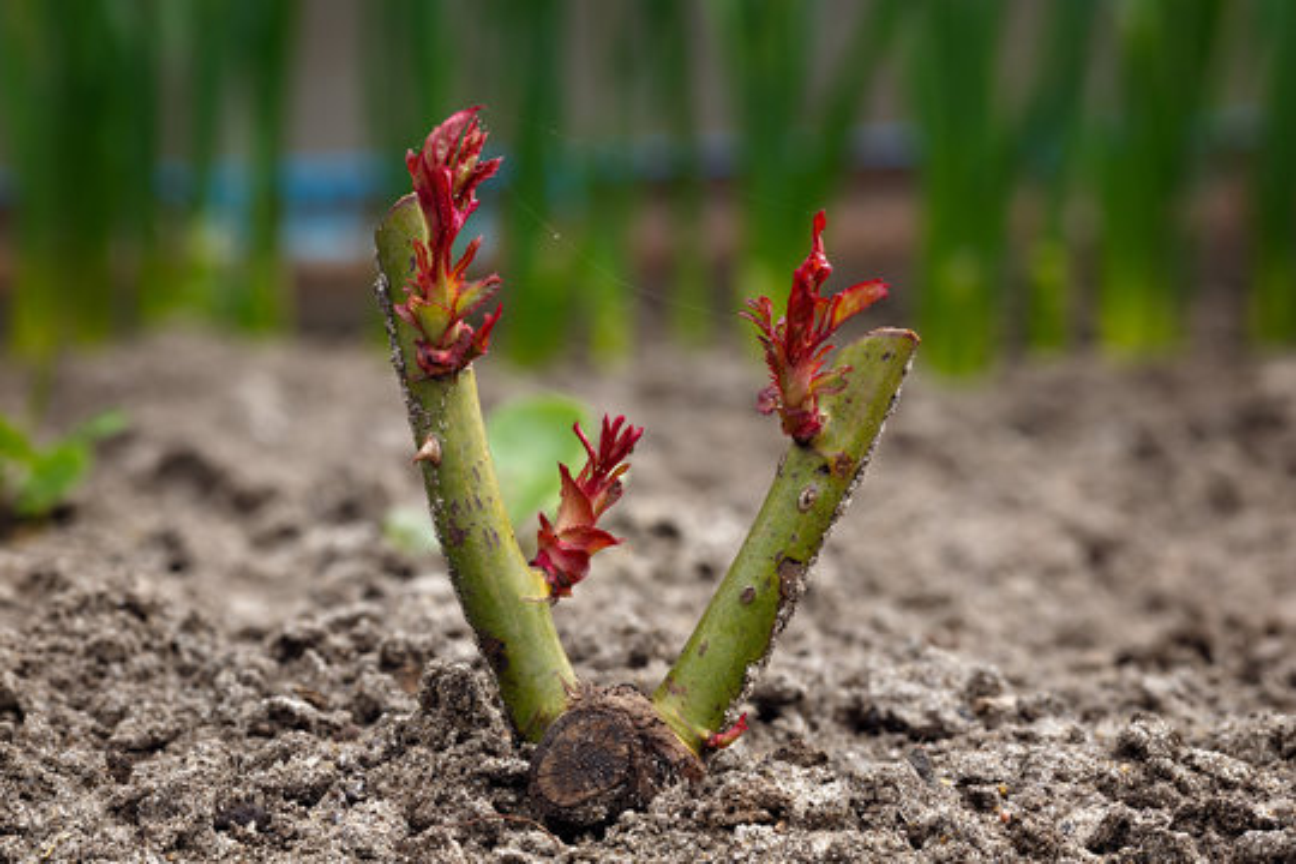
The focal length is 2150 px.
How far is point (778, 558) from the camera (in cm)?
43.8
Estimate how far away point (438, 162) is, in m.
0.408
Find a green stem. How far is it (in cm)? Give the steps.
Position in the image: (474, 512)
Endpoints: (382, 224), (541, 733)
Apparent size = √((541 - 382)² + (733 - 224)²) = 533 px
True size ≈ 10.8 cm
Distance = focal length · true size / apparent size = 2150 · 10.8 / 533 = 43.6 cm
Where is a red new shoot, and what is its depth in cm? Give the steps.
Position in the image: (433, 258)
Endpoints: (442, 375), (454, 114)
Apparent size = √((454 - 442)² + (375 - 114)²) = 261 px
True size ≈ 5.1 cm
Distance = focal length · true size / apparent size = 2150 · 5.1 / 261 = 42.0 cm
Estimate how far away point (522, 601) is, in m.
0.436
